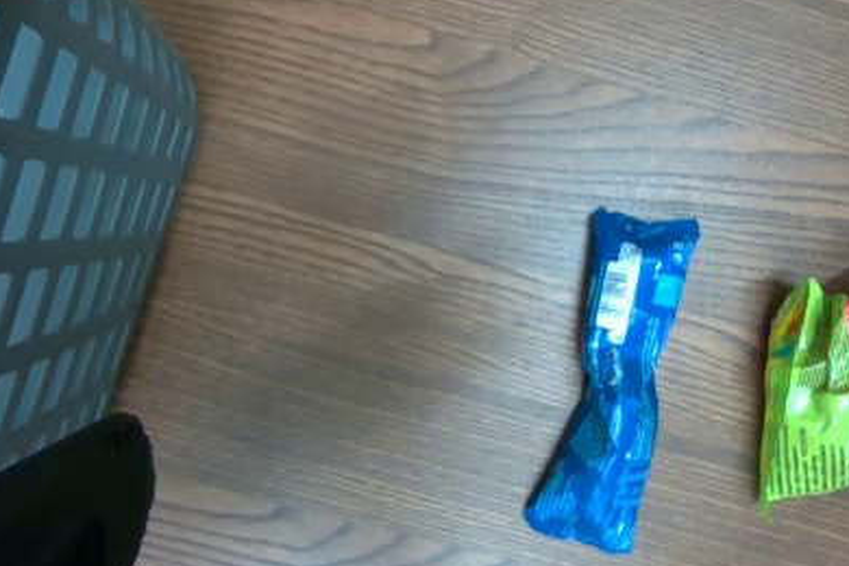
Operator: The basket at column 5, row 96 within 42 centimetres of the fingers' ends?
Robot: Yep.
